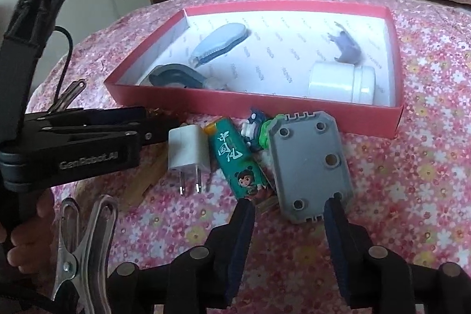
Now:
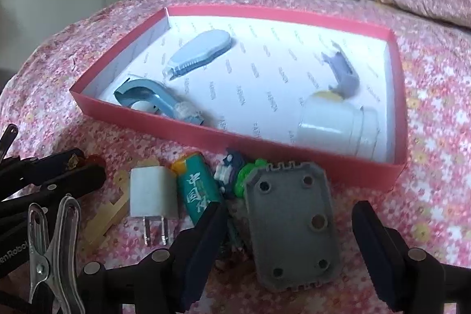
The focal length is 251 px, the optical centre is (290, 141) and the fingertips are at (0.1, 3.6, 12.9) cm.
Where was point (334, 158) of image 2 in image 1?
[341, 106]
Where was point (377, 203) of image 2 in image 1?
[384, 148]
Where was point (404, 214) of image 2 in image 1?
[409, 156]
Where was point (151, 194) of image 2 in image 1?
[186, 147]
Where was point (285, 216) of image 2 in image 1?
[303, 156]
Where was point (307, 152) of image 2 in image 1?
[317, 102]
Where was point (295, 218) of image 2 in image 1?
[312, 157]
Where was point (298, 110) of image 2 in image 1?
[308, 77]
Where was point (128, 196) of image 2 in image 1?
[166, 154]
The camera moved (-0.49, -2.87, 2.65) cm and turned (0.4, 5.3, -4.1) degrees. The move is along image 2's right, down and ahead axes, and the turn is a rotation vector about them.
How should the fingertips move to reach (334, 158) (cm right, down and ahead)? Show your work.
Same point in image 1: (341, 106)
Lens distortion: small
With the camera's turn undone = (341, 106) rotated by (-0.4, -5.3, 4.1) degrees = (319, 111)
Disparity in y = 111 - 158 = -47 px
Pixels from centre = 111 - 141 = -30 px
Depth = (focal length * move down - pixels from centre * move ahead) / disparity = (251 * (-2.87) - (-30) * 2.65) / (-47) = (-720.37 - (-79.5)) / (-47) = -640.87 / (-47) = 13.6 cm
Right of the camera = (x - centre x) * depth / focal length = (334 - 290) * 13.6 / 251 = 2.4 cm
Down from the camera = (y - centre y) * depth / focal length = (158 - 141) * 13.6 / 251 = 0.9 cm
From the fingertips = (right, down, depth) - fingertips = (2.4, 0.9, 13.6) - (0.1, 3.6, 12.9) = (2.3, -2.7, 0.7) cm
Is that point where the fingertips would close? no
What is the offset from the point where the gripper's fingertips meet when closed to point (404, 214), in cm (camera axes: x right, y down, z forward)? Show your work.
Same point in image 1: (409, 156)
Lens distortion: too large to triangulate
Depth by eye: about 14.1 cm
Right of the camera: about 7.1 cm
Down from the camera: about 4.6 cm
From the fingertips = (right, down, depth) - fingertips = (7.1, 4.6, 14.1) - (0.1, 3.6, 12.9) = (7.0, 1.0, 1.2) cm
Is that point where the fingertips would close? no
